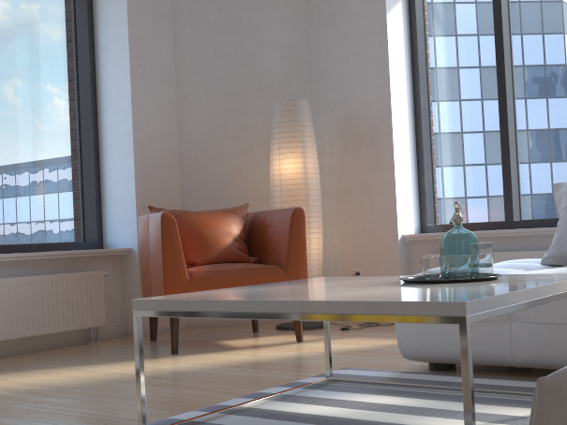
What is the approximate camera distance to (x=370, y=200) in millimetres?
5843

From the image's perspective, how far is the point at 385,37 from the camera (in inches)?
227

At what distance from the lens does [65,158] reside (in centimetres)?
569

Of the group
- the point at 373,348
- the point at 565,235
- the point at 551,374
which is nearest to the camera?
the point at 551,374

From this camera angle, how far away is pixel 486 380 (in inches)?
130

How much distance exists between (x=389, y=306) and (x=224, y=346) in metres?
2.90

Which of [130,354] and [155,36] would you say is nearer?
[130,354]

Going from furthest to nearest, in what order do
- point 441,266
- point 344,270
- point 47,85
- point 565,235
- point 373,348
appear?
point 344,270, point 47,85, point 373,348, point 565,235, point 441,266

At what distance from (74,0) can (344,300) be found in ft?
14.5

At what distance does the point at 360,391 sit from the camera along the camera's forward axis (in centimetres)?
318

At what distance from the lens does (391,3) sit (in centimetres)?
583

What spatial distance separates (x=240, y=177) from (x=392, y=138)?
1.12 m

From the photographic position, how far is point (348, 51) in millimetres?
5947

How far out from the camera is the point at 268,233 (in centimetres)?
508

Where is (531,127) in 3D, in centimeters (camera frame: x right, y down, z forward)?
(166, -57, 566)

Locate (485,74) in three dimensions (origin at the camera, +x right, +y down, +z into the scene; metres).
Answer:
(1.40, -0.96, 5.84)

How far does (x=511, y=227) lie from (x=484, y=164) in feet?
1.70

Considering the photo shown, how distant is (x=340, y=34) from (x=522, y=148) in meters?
1.50

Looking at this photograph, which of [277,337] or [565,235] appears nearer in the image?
[565,235]

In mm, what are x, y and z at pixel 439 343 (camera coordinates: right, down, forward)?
(657, 553, 3545)

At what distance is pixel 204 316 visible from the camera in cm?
238

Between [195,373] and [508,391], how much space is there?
4.92 ft

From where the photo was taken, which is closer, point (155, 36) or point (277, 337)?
point (277, 337)
